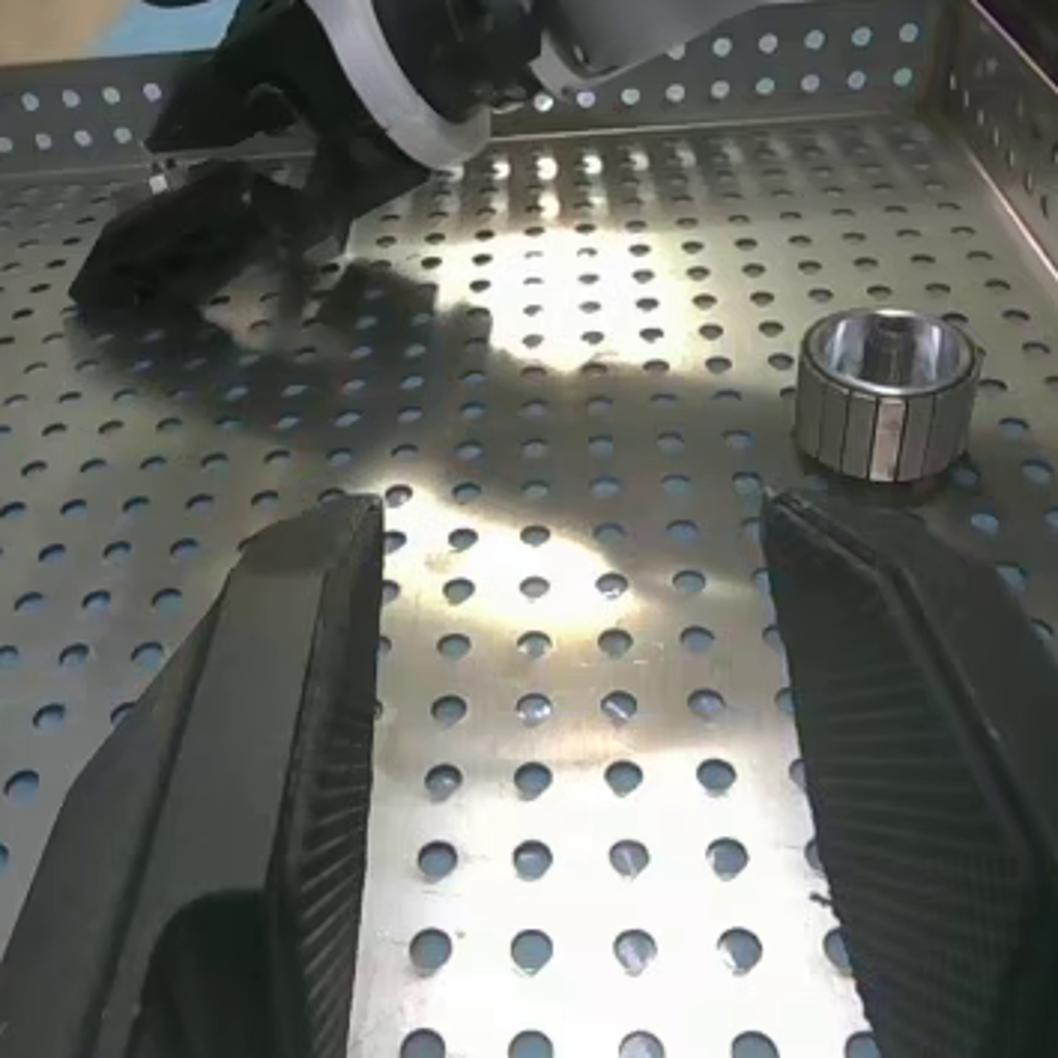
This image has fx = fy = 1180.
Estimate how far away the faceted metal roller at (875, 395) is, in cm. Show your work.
Actual span ≈ 3.4 cm
Edges: (799, 389), (972, 403)
Apparent span = √((972 − 799)² + (403 − 389)²) = 174 px
Depth = focal length × actual span / apparent span = 1180 × 3.4 / 174 = 23.1 cm
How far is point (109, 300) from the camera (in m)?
0.34
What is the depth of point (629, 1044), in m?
0.16
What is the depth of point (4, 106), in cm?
41.4
